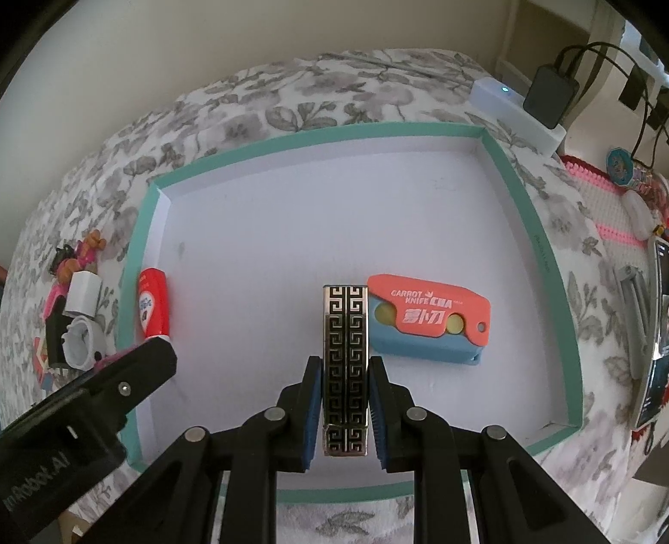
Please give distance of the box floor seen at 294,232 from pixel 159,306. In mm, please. 109
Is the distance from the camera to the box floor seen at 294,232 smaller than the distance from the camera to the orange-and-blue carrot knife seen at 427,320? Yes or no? No.
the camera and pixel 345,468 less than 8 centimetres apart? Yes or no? No.
